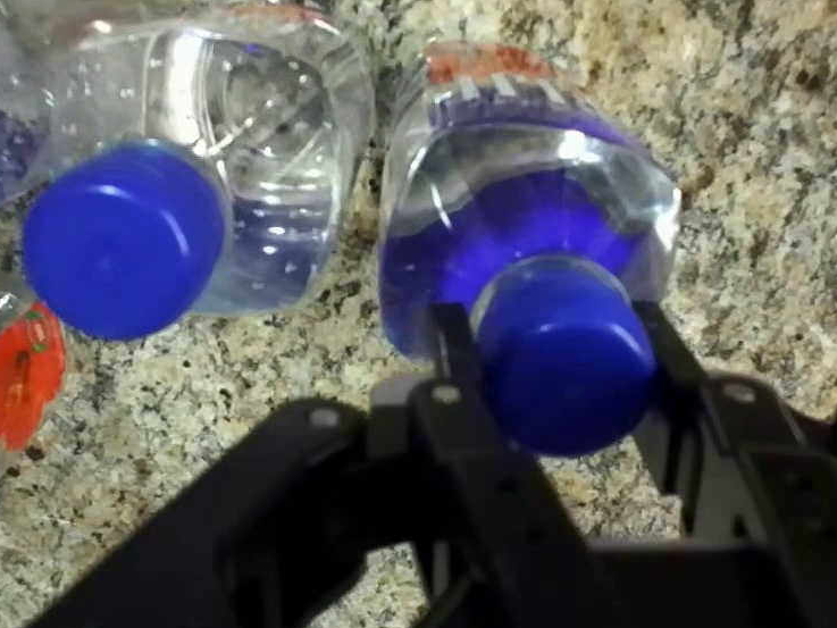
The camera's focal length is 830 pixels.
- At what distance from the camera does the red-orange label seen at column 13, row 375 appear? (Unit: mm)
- Around 287 millimetres
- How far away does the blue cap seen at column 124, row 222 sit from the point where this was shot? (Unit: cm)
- Around 13.0 centimetres
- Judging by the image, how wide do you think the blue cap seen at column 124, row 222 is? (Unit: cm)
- Around 2.8 centimetres
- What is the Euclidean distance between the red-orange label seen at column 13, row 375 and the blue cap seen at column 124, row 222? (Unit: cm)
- Around 18.6 centimetres
